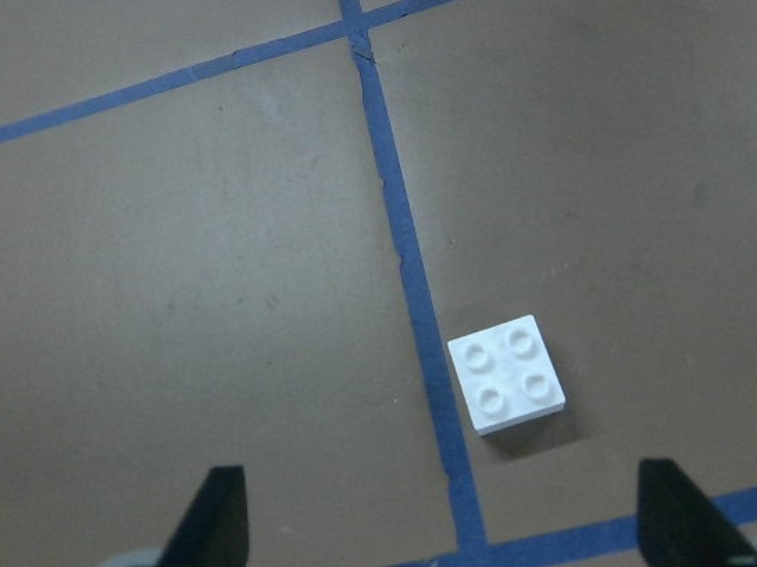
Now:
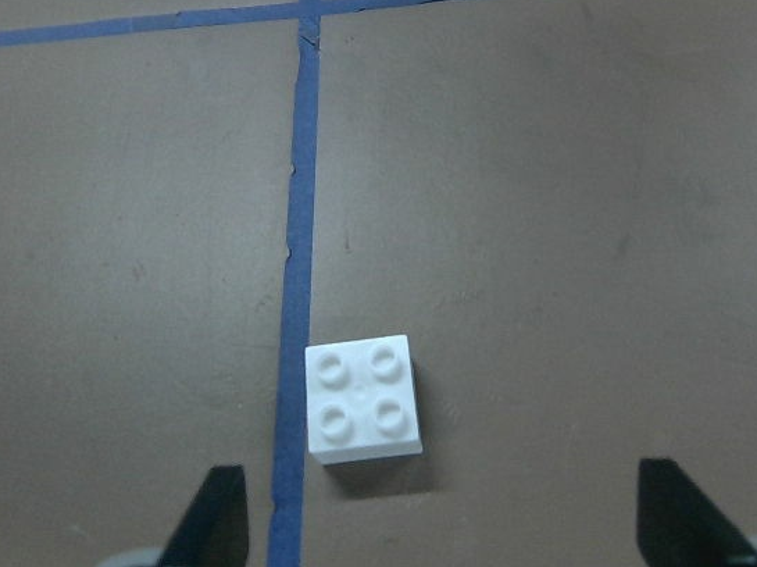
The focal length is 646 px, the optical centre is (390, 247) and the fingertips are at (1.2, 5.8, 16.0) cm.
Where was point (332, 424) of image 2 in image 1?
[490, 403]
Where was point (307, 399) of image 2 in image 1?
[461, 386]
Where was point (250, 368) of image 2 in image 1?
[395, 367]
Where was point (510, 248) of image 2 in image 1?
[597, 215]
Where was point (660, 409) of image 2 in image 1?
out of view
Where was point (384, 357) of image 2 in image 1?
[518, 338]
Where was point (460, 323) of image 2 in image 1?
[569, 291]
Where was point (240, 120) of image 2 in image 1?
[322, 145]
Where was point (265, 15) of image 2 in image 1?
[316, 39]
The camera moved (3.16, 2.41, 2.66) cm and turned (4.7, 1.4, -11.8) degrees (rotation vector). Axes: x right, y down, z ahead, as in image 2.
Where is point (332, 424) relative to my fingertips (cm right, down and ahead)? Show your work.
Match in image 1: (490, 403)
Lens distortion: small
Corrected for the turn = (490, 403) rotated by (-4.7, -1.4, 11.8) degrees = (436, 476)
Shift in x = 436 - 332 = 104 px
Pixels from centre = 436 - 390 = 46 px
Depth = (focal length * move right - pixels from centre * move ahead) / shift = (646 * 3.16 - 46 * 2.66) / 104 = (2041.36 - 122.36) / 104 = 1919 / 104 = 18.5 cm
Right of the camera = (x - centre x) * depth / focal length = (332 - 390) * 18.5 / 646 = -1.7 cm
Down from the camera = (y - centre y) * depth / focal length = (424 - 247) * 18.5 / 646 = 5.1 cm
From the fingertips = (right, down, depth) - fingertips = (-1.7, 5.1, 18.5) - (1.2, 5.8, 16.0) = (-2.9, -0.7, 2.5) cm
Between the fingers? no
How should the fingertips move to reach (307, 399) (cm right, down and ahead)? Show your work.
Match in image 1: (461, 386)
Lens distortion: small
Corrected for the turn = (461, 386) rotated by (-4.7, -1.4, 11.8) degrees = (411, 452)
Shift in x = 411 - 307 = 104 px
Pixels from centre = 411 - 390 = 21 px
Depth = (focal length * move right - pixels from centre * move ahead) / shift = (646 * 3.16 - 21 * 2.66) / 104 = (2041.36 - 55.86) / 104 = 1985.5 / 104 = 19.1 cm
Right of the camera = (x - centre x) * depth / focal length = (307 - 390) * 19.1 / 646 = -2.5 cm
Down from the camera = (y - centre y) * depth / focal length = (399 - 247) * 19.1 / 646 = 4.5 cm
From the fingertips = (right, down, depth) - fingertips = (-2.5, 4.5, 19.1) - (1.2, 5.8, 16.0) = (-3.7, -1.3, 3.1) cm
Between the fingers? no
